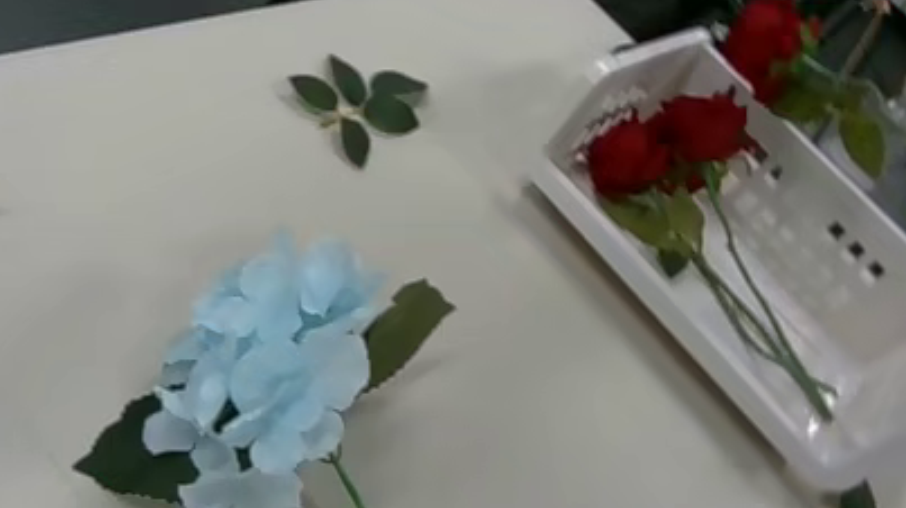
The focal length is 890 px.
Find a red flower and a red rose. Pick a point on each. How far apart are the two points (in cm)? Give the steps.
Red flower: pixel (763, 43), depth ≈ 83.0 cm
Red rose: pixel (626, 158), depth ≈ 76.3 cm
Gap across the image ≈ 18.9 cm
Depth gap = 83.0 - 76.3 = 6.7 cm
Total distance = √(gap across the image² + depth gap²) = √(18.9² + 6.7²) = 20.1 cm
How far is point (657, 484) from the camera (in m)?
0.61
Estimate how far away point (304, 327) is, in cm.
41.6
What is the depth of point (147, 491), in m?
0.42
